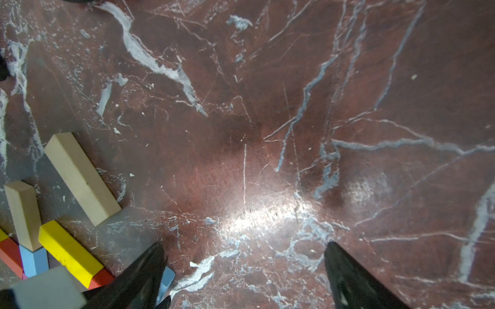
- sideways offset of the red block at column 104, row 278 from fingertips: Left by 173 millimetres
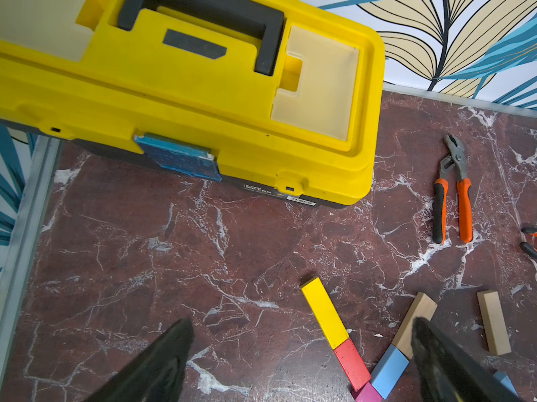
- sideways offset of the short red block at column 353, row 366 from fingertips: Right by 75 millimetres
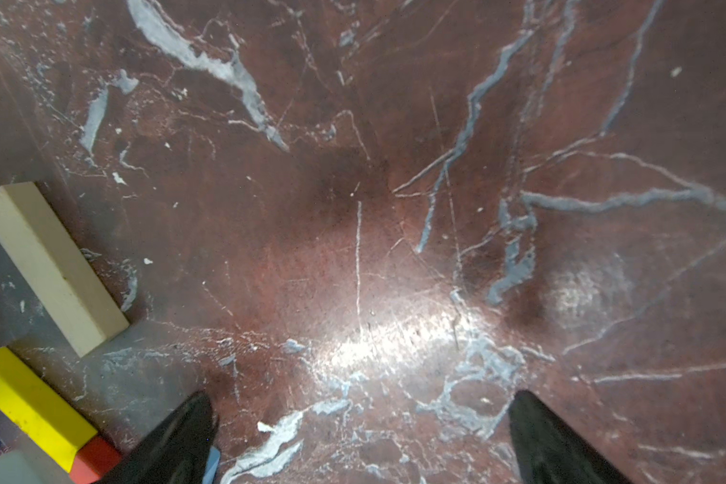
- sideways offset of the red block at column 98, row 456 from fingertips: Left by 174 millimetres
